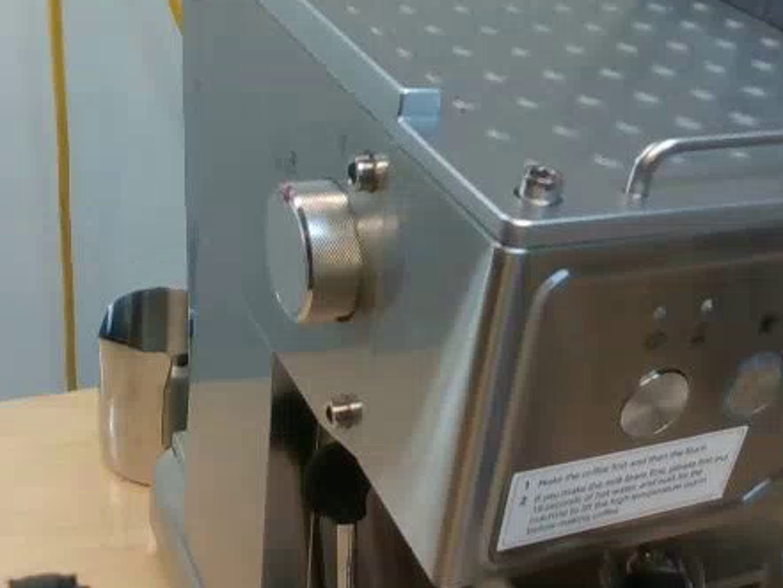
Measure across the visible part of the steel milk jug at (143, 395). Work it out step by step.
True span ≈ 11.0 cm
Endpoints: (143, 290), (143, 485)
Span in the image = 485 − 290 = 195 px
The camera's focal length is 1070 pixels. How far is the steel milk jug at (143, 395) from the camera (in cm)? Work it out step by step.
Distance = focal length × true span ÷ span in the image = 1070 × 11.0 ÷ 195 = 60.4 cm
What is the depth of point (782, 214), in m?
0.232
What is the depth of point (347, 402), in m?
0.299
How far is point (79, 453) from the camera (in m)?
0.630
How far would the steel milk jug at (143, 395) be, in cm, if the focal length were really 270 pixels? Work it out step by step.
Distance = focal length × true span ÷ span in the image = 270 × 11.0 ÷ 195 = 15.2 cm
